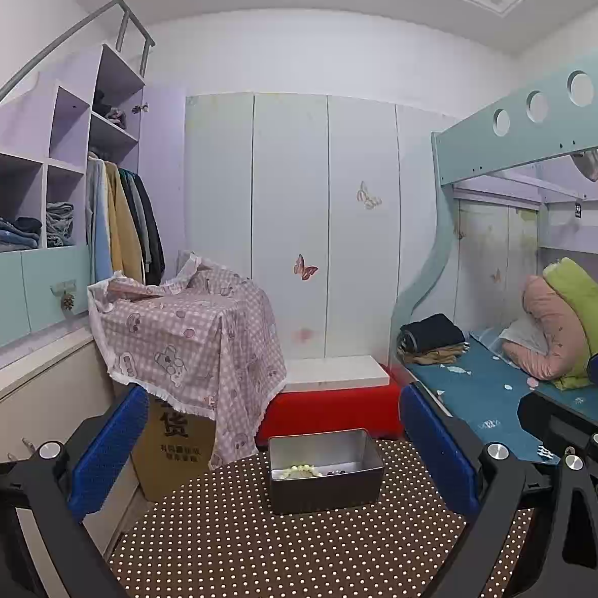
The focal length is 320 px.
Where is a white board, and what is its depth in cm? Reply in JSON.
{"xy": [336, 372], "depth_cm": 154.5}
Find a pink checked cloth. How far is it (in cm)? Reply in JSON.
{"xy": [194, 333], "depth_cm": 89.3}
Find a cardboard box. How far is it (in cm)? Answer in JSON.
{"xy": [174, 445], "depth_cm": 101.0}
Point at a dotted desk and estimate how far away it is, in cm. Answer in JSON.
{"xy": [275, 557], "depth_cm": 26.8}
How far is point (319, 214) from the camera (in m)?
1.602
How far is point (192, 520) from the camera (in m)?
0.322
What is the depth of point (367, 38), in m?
1.397
